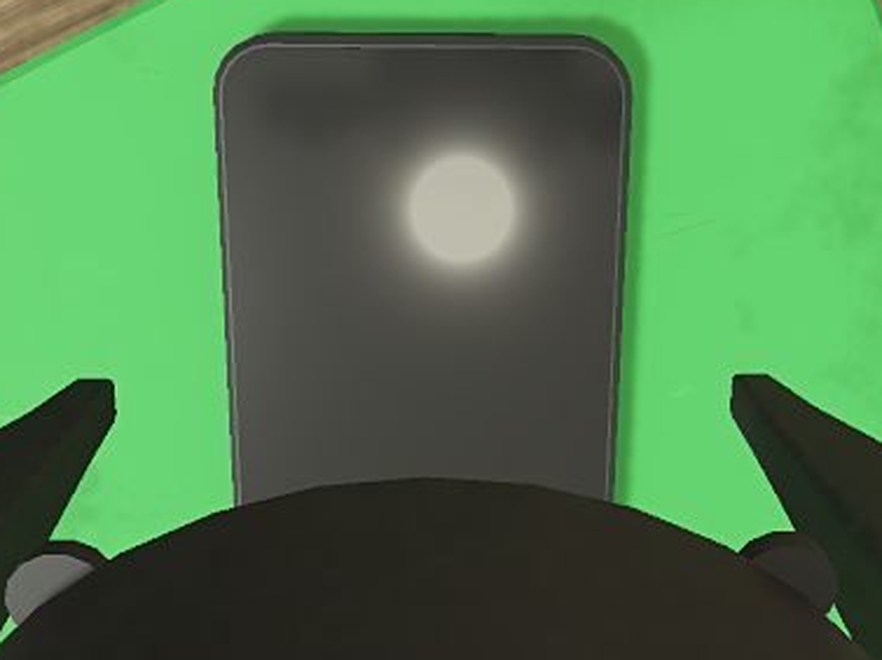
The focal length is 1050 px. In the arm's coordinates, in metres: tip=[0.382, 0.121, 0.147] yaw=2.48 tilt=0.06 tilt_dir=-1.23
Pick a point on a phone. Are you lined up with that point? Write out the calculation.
Phone: pixel (422, 258)
Where the gripper would land: (445, 217)
Gap right in the image ≈ -0.004 m
Gap up in the image ≈ -0.008 m
Image right, in the arm's axes = (cos(yaw), sin(yaw)) = (cos(2.48), sin(2.48)) = (-0.789, 0.614)
Image up, in the arm's axes = (-sin(yaw), cos(yaw)) = (-0.614, -0.789)
Move = gap right × image right + gap up × image up = -0.004 × (-0.789, 0.614) + (-0.008) × (-0.614, -0.789) = (0.008, 0.004) m
Goal = tip + move = (0.382, 0.121) + (0.008, 0.004) = (0.390, 0.125) m
Distance to move = √(0.008² + 0.004²) = 0.009 m
Lined up (within 0.02 m)? 0.009 < 0.02, so yes
